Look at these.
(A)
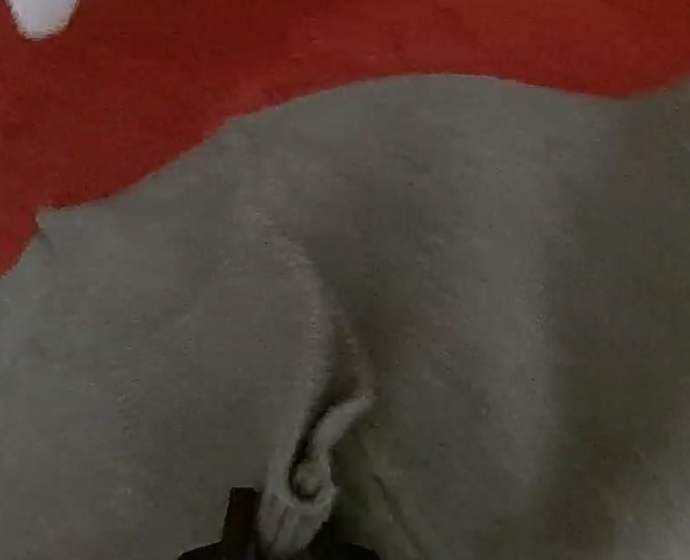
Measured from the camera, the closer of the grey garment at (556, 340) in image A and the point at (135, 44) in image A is the grey garment at (556, 340) in image A.
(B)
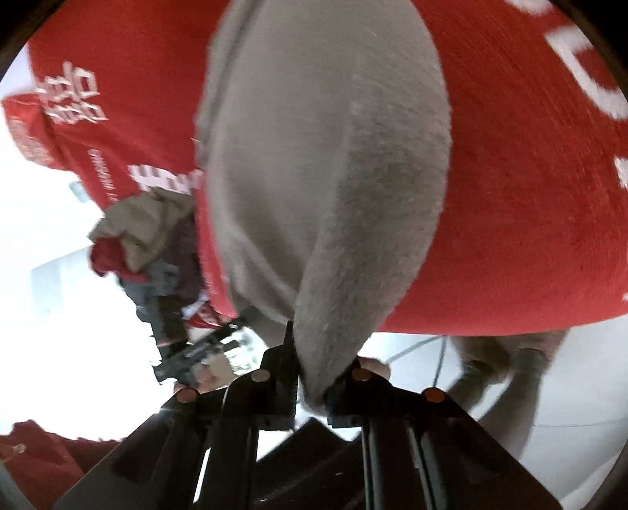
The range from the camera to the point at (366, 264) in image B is 8.4 cm.
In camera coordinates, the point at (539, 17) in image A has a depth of 13.2 cm.
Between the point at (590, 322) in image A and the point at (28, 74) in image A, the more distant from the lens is the point at (28, 74) in image A.
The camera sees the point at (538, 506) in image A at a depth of 10.2 cm.
